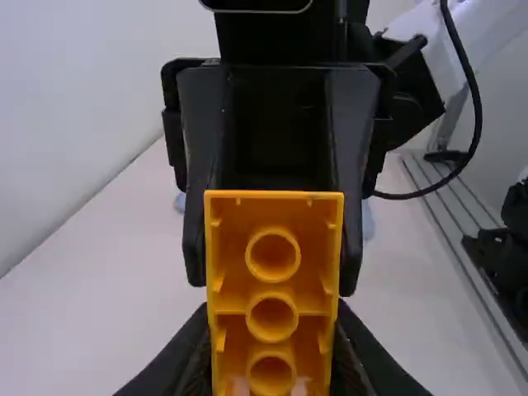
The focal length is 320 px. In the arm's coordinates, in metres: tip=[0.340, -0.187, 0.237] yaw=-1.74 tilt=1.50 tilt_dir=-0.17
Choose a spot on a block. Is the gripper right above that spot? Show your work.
Block: pixel (272, 253)
Going straight down, the gripper lands at: (272, 318)
Error right in the picture ≈ 0.000 m
Error up in the picture ≈ -0.001 m
Picture right, in the arm's axes = (cos(yaw), sin(yaw)) = (cos(-1.74), sin(-1.74)) = (-0.168, -0.986)
Picture up, in the arm's axes = (-sin(yaw), cos(yaw)) = (0.986, -0.168)
Move = error right × picture right + error up × picture up = 0.000 × (-0.168, -0.986) + (-0.001) × (0.986, -0.168) = (-0.001, 0.000) m
Target = tip + move = (0.340, -0.187) + (-0.001, 0.000) = (0.339, -0.187) m
Length of the move = √((-0.001)² + 0.000²) = 0.001 m
Lined up (within 0.02 m)? 0.001 < 0.02, so yes
